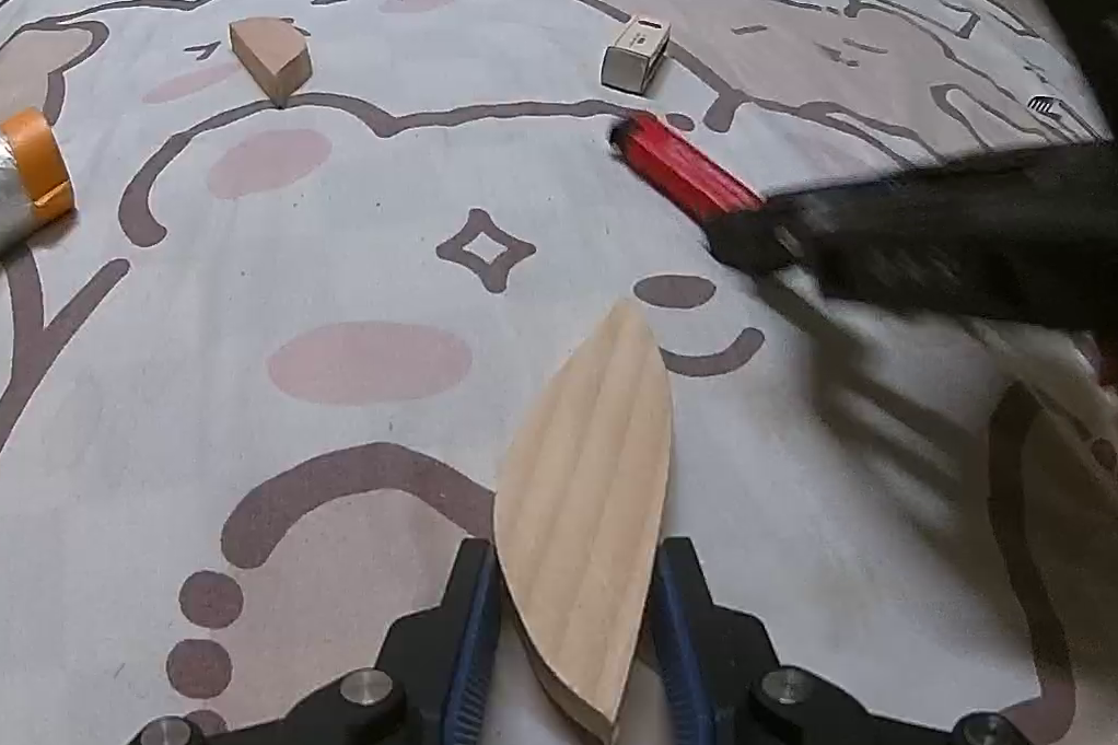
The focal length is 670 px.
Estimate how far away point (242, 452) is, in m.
0.136
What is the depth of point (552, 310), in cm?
17.5
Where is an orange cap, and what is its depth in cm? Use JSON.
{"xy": [26, 130], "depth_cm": 15.5}
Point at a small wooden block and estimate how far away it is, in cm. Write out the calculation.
Position in the image: (585, 466)
Edge pixels: (494, 500), (658, 533)
Size in pixels = sqrt((658 - 494)**2 + (533 - 500)**2) = 167 px
Physical size ~ 2.9 cm
Distance from the camera = focal length * physical size / size in pixels = 670 * 2.9 / 167 = 11.6 cm
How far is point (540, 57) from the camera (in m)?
0.278
